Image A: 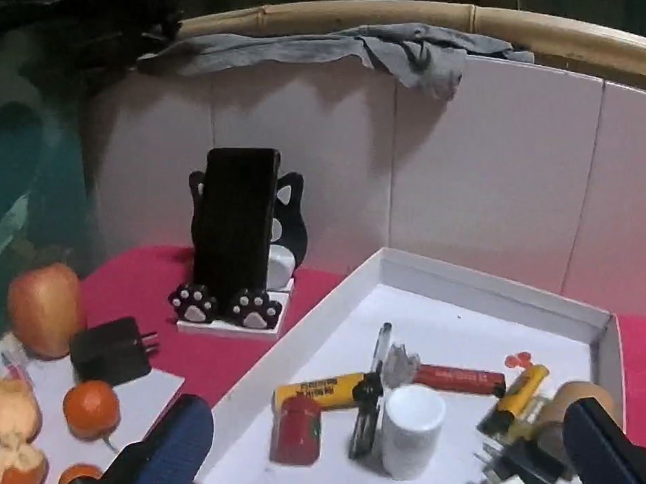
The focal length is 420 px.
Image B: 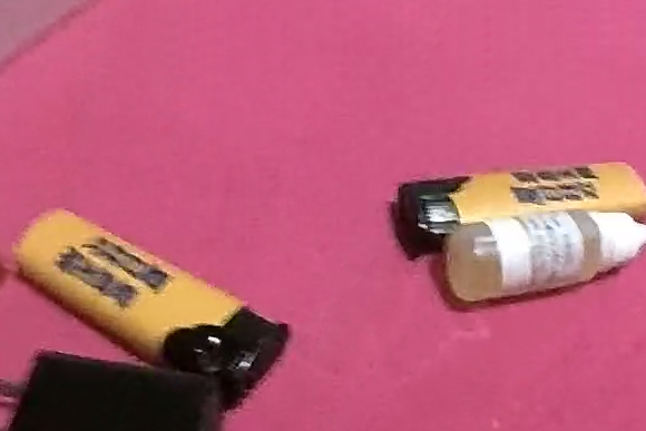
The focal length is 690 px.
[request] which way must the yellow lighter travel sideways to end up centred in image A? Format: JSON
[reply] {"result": "left"}
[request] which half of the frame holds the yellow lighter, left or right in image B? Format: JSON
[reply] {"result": "left"}
